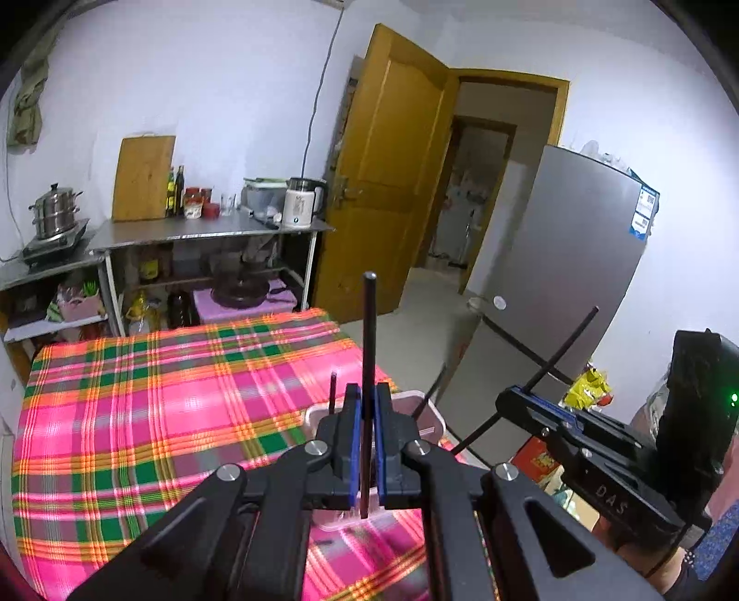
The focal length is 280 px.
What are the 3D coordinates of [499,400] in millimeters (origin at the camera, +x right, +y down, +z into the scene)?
(84, 51, 159)

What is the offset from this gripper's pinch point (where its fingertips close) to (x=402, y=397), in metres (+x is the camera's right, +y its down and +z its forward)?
(0.044, 0.060, 0.198)

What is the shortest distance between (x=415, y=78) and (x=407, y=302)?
1.832 m

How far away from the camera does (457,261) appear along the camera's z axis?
3.936m

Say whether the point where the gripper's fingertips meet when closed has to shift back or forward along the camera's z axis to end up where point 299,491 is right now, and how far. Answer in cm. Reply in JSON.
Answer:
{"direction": "back", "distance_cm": 7.0}

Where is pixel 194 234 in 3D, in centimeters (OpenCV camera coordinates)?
(-70.6, -34.6, 98.7)

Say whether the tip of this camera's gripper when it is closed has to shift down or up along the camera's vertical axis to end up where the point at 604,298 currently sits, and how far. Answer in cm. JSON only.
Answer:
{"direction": "up", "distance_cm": 10.1}

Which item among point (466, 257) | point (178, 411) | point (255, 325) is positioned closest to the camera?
point (178, 411)

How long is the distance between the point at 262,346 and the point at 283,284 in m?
1.093

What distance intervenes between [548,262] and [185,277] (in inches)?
65.85

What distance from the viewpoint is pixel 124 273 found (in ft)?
3.329

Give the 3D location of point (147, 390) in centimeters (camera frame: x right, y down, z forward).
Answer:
(-36.7, 12.3, 36.4)

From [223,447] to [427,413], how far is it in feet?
0.930

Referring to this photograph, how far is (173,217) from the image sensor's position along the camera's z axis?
1.139 m

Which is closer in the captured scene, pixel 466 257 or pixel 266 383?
pixel 266 383

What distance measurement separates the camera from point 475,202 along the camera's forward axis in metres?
3.619

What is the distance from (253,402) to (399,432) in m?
0.399

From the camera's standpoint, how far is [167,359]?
1.443ft

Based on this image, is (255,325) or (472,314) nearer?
(255,325)

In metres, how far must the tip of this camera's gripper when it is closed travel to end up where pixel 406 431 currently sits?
0.042

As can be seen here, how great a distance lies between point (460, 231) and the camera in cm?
374.5

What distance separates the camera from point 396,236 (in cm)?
188.3

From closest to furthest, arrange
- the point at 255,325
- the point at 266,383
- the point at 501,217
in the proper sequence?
1. the point at 266,383
2. the point at 255,325
3. the point at 501,217

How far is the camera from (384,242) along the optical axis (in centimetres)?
183.5

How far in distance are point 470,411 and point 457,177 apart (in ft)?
10.121

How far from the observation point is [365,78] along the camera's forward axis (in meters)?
1.082

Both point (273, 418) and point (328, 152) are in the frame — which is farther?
point (328, 152)
